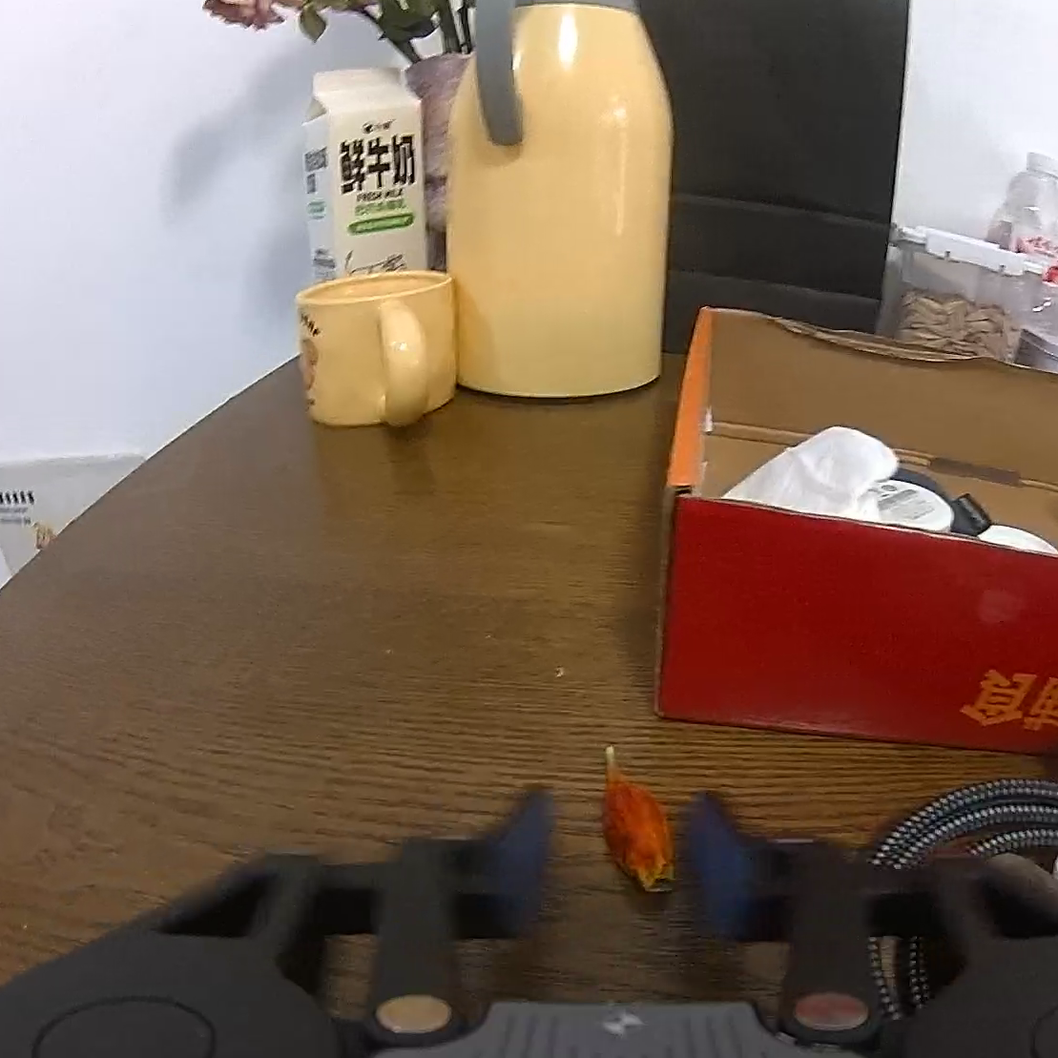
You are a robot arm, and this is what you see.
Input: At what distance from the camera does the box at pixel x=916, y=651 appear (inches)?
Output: Around 6.7 inches.
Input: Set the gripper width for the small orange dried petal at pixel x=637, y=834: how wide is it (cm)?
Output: Around 1.6 centimeters.
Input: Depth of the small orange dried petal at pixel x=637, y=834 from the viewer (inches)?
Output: Around 6.2 inches.
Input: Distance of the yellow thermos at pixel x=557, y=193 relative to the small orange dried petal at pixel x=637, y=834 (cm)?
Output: Around 34.2 centimeters.
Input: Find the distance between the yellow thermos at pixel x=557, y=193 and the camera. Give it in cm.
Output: Around 33.8 centimeters.
